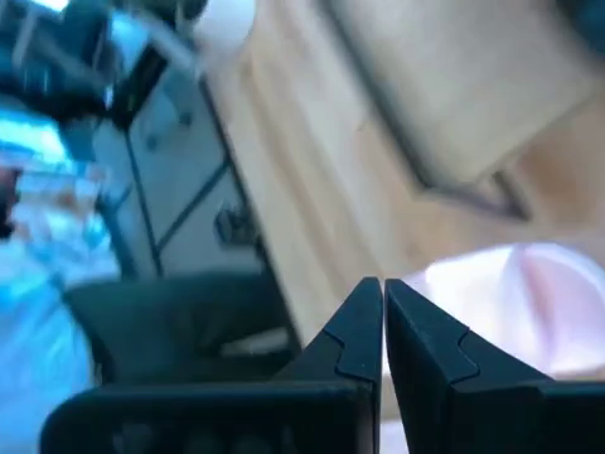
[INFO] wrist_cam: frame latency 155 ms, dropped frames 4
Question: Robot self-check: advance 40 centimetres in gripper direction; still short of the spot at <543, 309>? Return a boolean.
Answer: False

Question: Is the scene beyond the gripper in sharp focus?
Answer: No, everything beyond the gripper is blurry.

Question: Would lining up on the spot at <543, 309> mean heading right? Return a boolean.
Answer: True

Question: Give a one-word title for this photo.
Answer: Workspace

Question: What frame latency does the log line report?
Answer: 155 ms

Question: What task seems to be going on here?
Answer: Moving a gripper over a tabletop

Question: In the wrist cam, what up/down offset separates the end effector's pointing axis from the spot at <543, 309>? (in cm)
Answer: I'd say 10.3 centimetres down.

